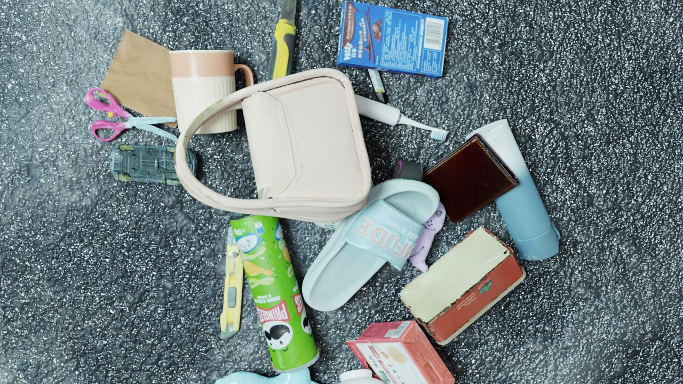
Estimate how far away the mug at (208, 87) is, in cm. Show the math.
Opposite edges: (172, 84), (253, 84)
True size parallel to the image plane: about 11.1 cm
Size in the image = 253 - 172 = 81 px
Focal length: about 490 px
Distance from the camera = focal length * true size / size in the image = 490 * 11.1 / 81 = 67.1 cm
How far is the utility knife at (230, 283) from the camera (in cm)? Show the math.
Opposite edges: (232, 229), (222, 339)
True size parallel to the image plane: about 16.5 cm
Size in the image = sqrt((232 - 222)^2 + (339 - 229)^2) = 110 px
Distance from the camera = focal length * true size / size in the image = 490 * 16.5 / 110 = 73.5 cm
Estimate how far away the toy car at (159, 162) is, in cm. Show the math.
Opposite edges: (109, 161), (197, 168)
True size parallel to the image plane: about 12.5 cm
Size in the image = sqrt((197 - 109)^2 + (168 - 161)^2) = 88 px
Distance from the camera = focal length * true size / size in the image = 490 * 12.5 / 88 = 69.6 cm
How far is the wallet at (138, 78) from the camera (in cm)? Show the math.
Opposite edges: (102, 82), (176, 115)
True size parallel to the image plane: about 11.5 cm
Size in the image = sqrt((176 - 102)^2 + (115 - 82)^2) = 81 px
Distance from the camera = focal length * true size / size in the image = 490 * 11.5 / 81 = 69.6 cm
